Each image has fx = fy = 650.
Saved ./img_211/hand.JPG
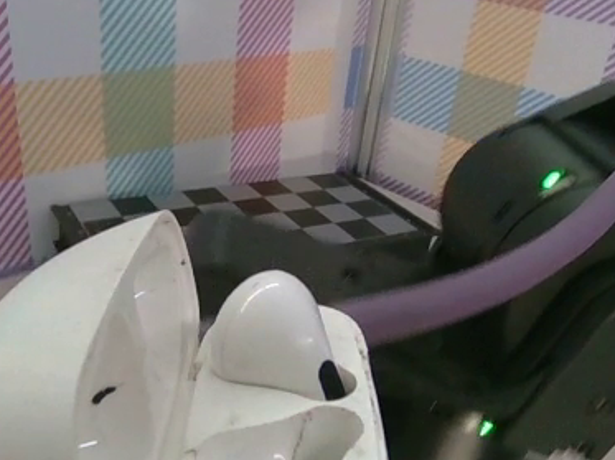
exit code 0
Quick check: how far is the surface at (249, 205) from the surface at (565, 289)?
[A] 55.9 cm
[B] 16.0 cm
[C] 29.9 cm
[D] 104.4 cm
[A] 55.9 cm
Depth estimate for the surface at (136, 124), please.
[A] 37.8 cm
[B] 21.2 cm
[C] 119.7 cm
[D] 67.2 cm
[D] 67.2 cm
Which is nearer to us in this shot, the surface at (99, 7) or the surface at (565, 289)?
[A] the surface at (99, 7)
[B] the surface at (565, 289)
[B] the surface at (565, 289)
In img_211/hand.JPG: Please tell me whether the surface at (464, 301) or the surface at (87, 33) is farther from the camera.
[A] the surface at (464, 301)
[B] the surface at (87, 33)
[B] the surface at (87, 33)
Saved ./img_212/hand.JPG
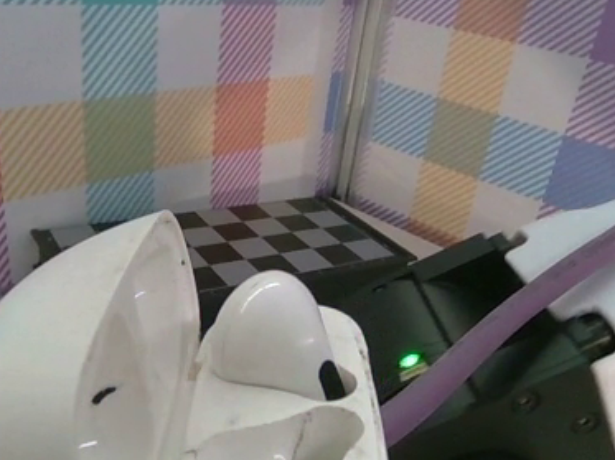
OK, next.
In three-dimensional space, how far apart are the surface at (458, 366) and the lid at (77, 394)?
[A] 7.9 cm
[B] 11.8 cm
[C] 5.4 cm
[B] 11.8 cm
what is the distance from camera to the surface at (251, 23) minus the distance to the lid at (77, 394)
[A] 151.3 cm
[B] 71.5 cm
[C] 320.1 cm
[B] 71.5 cm
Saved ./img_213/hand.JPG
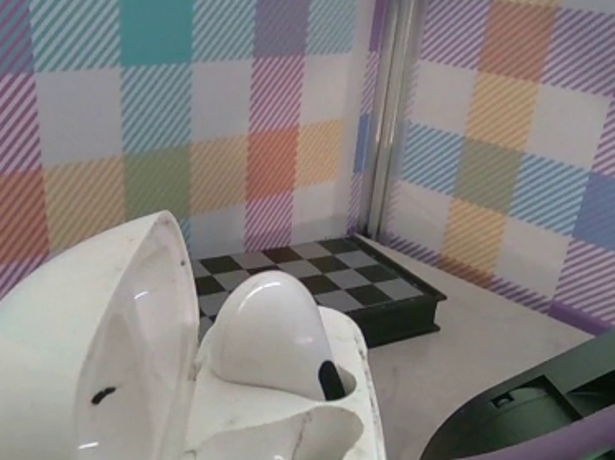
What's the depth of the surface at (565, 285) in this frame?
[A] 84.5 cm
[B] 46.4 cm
[A] 84.5 cm
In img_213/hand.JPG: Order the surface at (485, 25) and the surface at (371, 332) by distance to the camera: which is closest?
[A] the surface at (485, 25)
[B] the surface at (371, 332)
[B] the surface at (371, 332)
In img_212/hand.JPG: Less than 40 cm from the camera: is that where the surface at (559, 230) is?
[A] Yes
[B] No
[A] Yes
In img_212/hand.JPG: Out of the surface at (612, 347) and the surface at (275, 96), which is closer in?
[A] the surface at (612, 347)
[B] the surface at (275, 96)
[A] the surface at (612, 347)
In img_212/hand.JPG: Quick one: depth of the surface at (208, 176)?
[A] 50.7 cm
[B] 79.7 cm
[B] 79.7 cm
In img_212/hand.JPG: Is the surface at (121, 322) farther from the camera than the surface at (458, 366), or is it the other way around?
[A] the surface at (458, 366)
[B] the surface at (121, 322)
[A] the surface at (458, 366)
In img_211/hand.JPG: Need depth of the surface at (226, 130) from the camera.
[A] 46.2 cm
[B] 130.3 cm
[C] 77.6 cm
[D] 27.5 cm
[C] 77.6 cm
